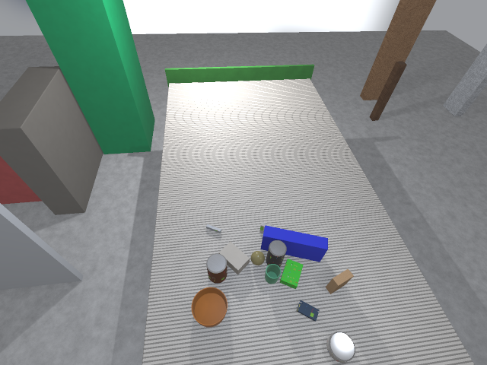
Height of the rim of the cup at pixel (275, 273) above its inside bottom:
63 millimeters
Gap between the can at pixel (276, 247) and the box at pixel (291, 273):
14 millimeters
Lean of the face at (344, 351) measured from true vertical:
90 deg
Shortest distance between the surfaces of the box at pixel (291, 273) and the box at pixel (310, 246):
28 millimeters
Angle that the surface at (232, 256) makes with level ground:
0 deg
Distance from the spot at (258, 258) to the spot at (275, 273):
94 millimeters
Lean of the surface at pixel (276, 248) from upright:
90 deg
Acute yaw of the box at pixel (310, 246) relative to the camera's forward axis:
80 deg
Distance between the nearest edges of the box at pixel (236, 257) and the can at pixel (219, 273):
15 millimeters
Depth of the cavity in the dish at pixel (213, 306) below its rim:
46 millimeters
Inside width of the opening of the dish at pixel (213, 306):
119 millimeters
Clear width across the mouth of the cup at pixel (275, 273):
50 millimeters
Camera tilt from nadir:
40 deg
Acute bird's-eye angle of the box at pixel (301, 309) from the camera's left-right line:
28 deg
